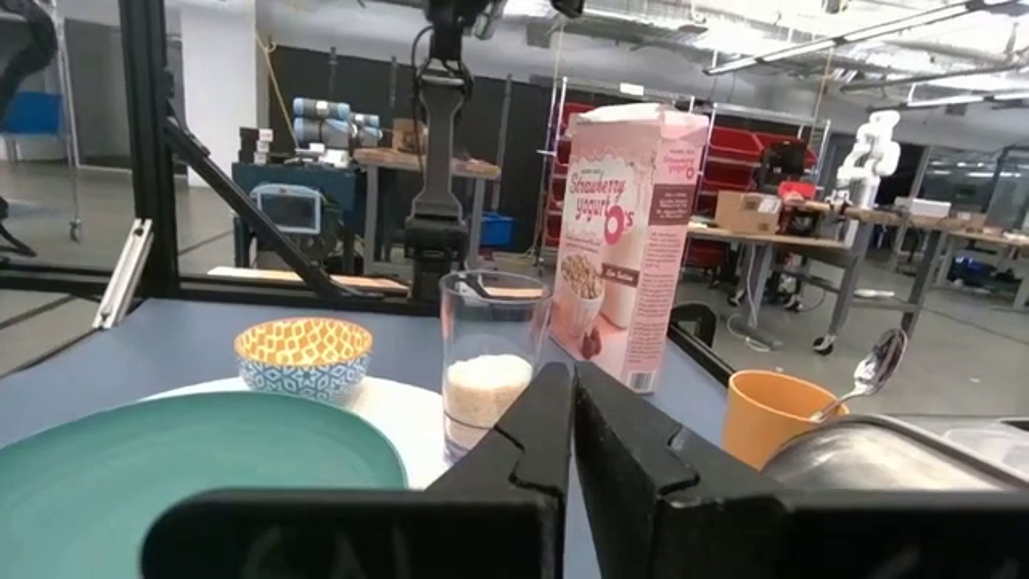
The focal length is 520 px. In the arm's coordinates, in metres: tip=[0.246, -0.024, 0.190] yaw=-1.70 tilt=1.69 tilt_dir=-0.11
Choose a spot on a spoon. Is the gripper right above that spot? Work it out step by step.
Spoon: pixel (877, 370)
Going straight down, the gripper lands: below the picture
Gap right in the picture ≈ 0.241 m
Gap up in the picture ≈ 0.227 m
Picture right, in the arm's axes = (cos(yaw), sin(yaw)) = (cos(-1.70), sin(-1.70)) = (-0.129, -0.992)
Picture up, in the arm's axes = (-sin(yaw), cos(yaw)) = (0.992, -0.129)
Move = gap right * picture right + gap up * picture up = 0.241 * (-0.129, -0.992) + 0.227 * (0.992, -0.129) = (0.194, -0.268) m
Goal = tip + move = (0.246, -0.024) + (0.194, -0.268) = (0.440, -0.292) m
Length of the move = sqrt(0.194^2 + (-0.268)^2) = 0.331 m
Lined up (within 0.02 m)? 0.331 >= 0.02, so no
